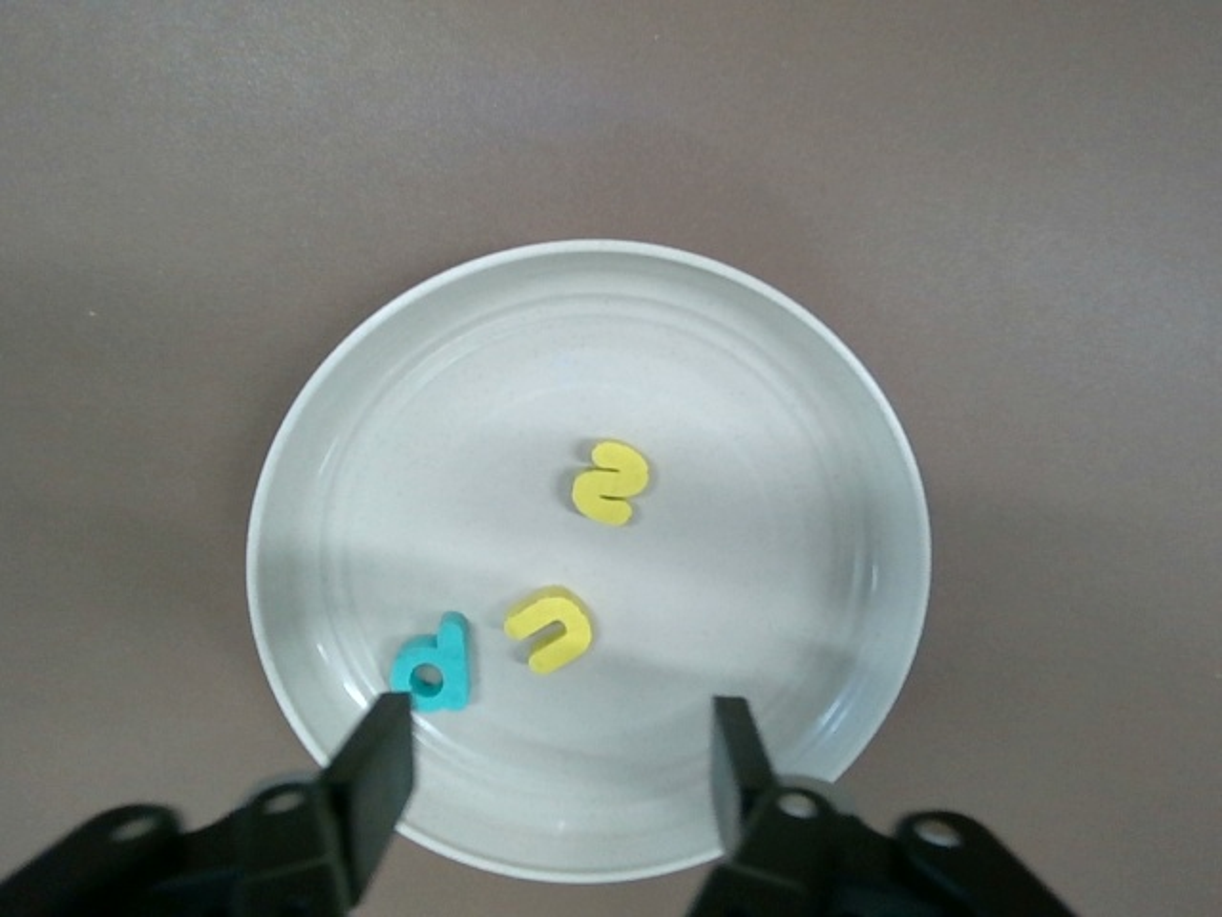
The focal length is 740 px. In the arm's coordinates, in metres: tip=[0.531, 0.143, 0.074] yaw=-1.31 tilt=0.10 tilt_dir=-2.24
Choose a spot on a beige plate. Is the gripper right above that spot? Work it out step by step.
Beige plate: pixel (764, 383)
Where the gripper would land: (565, 607)
Offset right in the picture ≈ 0.061 m
Offset up in the picture ≈ 0.070 m
Picture right, in the arm's axes = (cos(yaw), sin(yaw)) = (cos(-1.31), sin(-1.31)) = (0.258, -0.966)
Picture up, in the arm's axes = (-sin(yaw), cos(yaw)) = (0.966, 0.258)
Move = offset right · picture right + offset up · picture up = 0.061 · (0.258, -0.966) + 0.070 · (0.966, 0.258) = (0.083, -0.041) m
New position = tip + move = (0.531, 0.143) + (0.083, -0.041) = (0.614, 0.102) m
Distance to move = √(0.083² + (-0.041)²) = 0.093 m
Lined up (within 0.02 m)? 0.093 ≥ 0.02, so no
